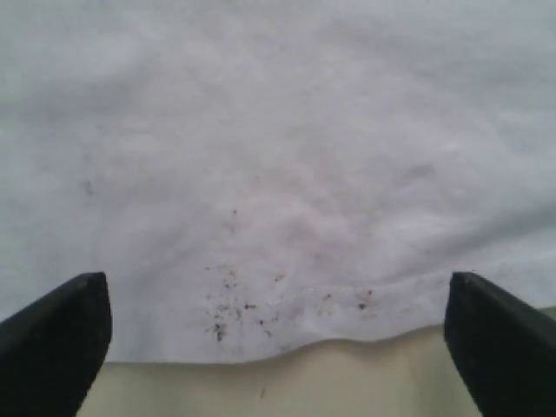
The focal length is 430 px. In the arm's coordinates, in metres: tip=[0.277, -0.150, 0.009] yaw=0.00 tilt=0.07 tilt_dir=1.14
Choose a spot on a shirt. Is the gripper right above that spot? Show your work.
Shirt: pixel (278, 217)
Going straight down, the gripper lands at: (279, 265)
Error right in the image ≈ 0.000 m
Error up in the image ≈ 0.017 m
Image right, in the arm's axes = (cos(yaw), sin(yaw)) = (cos(0.00), sin(0.00)) = (1.000, 0.000)
Image up, in the arm's axes = (-sin(yaw), cos(yaw)) = (0.000, 1.000)
Move = error right × image right + error up × image up = 0.000 × (1.000, 0.000) + 0.017 × (0.000, 1.000) = (0.000, 0.017) m
Goal = tip + move = (0.277, -0.150) + (0.000, 0.017) = (0.277, -0.133) m
Distance to move = √(0.000² + 0.017²) = 0.017 m
Lined up (within 0.02 m)? 0.017 < 0.02, so yes
